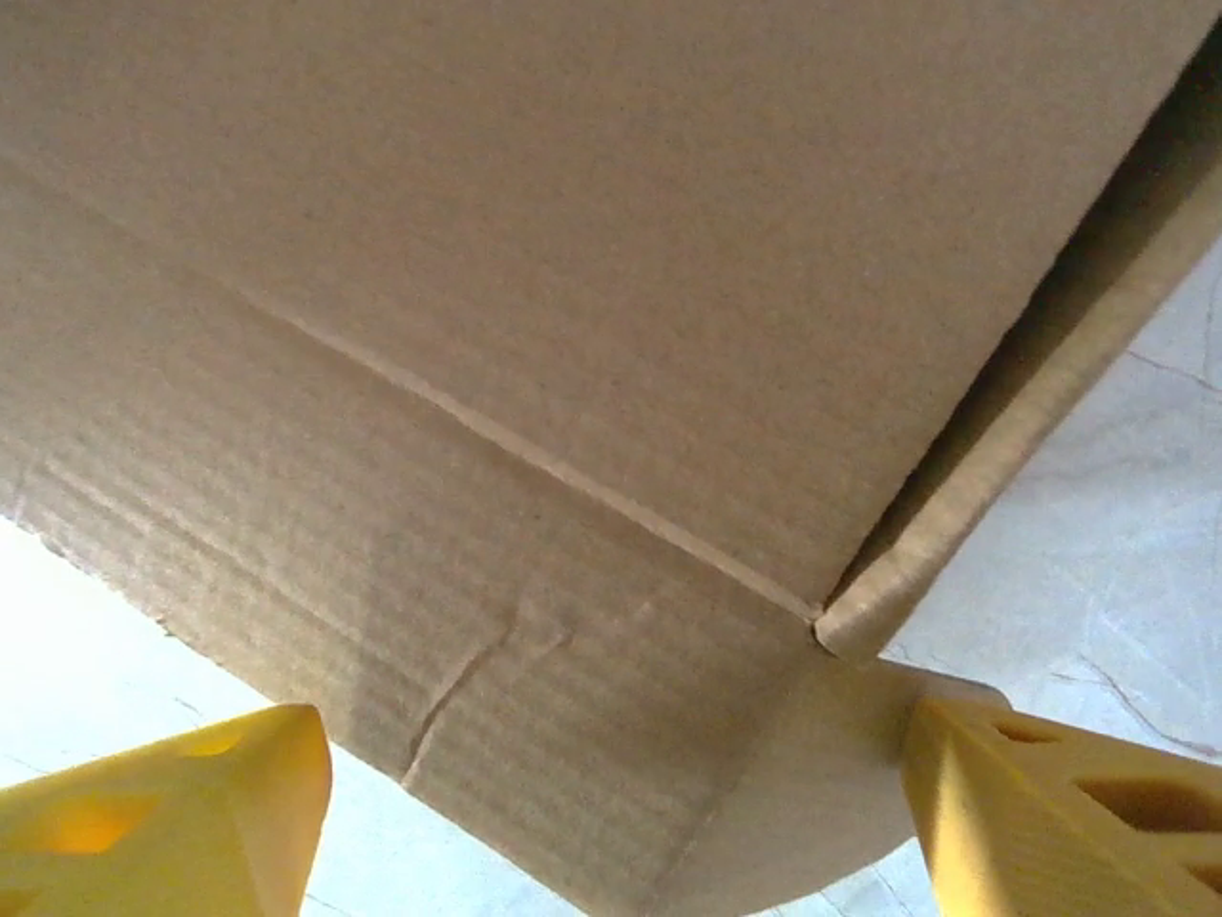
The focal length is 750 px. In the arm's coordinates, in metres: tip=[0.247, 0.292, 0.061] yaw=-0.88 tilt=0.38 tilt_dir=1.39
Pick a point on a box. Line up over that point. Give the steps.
Box: pixel (506, 371)
Where the gripper would land: (614, 744)
Offset right in the image ≈ -0.010 m
Offset up in the image ≈ 0.046 m
Image right, in the arm's axes = (cos(yaw), sin(yaw)) = (cos(-0.88), sin(-0.88)) = (0.637, -0.771)
Image up, in the arm's axes = (-sin(yaw), cos(yaw)) = (0.771, 0.637)
Move = offset right * image right + offset up * image up = -0.010 * (0.637, -0.771) + 0.046 * (0.771, 0.637) = (0.029, 0.037) m
Target = tip + move = (0.247, 0.292) + (0.029, 0.037) = (0.276, 0.329) m
Distance to move = sqrt(0.029^2 + 0.037^2) = 0.047 m
Lined up before the move (within 0.02 m)? 0.047 >= 0.02, so no
